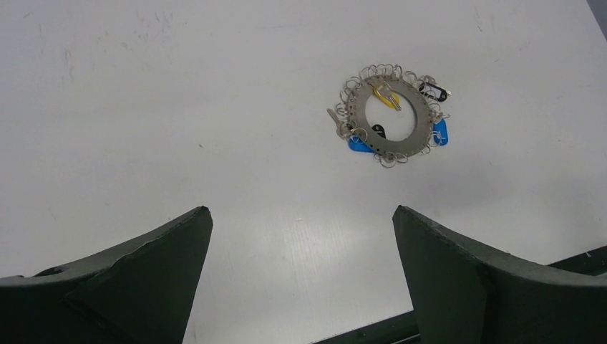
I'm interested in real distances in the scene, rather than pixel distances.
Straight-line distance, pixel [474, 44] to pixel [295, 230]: 45.8 cm.
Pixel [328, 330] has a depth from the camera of 38.2 cm.
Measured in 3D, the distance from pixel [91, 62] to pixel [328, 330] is 46.6 cm.
